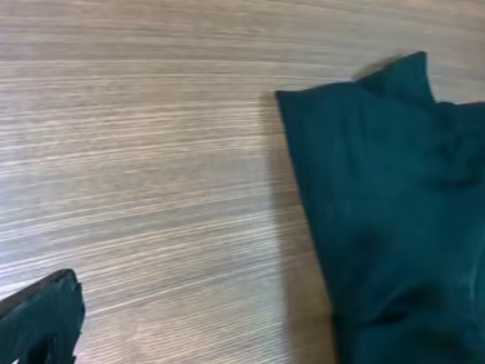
Align with the fabric near (x=400, y=156): left or right?
[A] right
[B] left
Answer: A
How far is the fabric near (x=400, y=156) from where the picture was taken?
[A] 38.4 cm
[B] 293.2 cm
[C] 75.6 cm
[D] 148.9 cm
Answer: A
